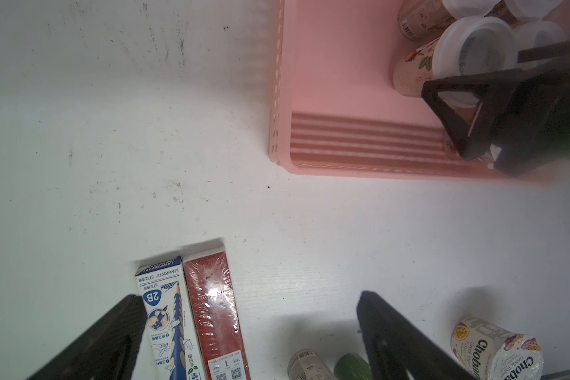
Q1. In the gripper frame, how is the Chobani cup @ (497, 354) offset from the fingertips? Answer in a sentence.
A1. Move 31.0 centimetres right, 23.0 centimetres down and 9.7 centimetres forward.

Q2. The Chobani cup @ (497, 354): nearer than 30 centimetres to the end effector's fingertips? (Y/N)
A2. N.

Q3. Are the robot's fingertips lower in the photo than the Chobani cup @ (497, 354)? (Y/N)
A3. N.

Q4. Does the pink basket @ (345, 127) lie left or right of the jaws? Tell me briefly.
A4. Right, I think.

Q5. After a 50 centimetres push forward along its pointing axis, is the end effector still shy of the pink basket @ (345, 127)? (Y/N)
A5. N.

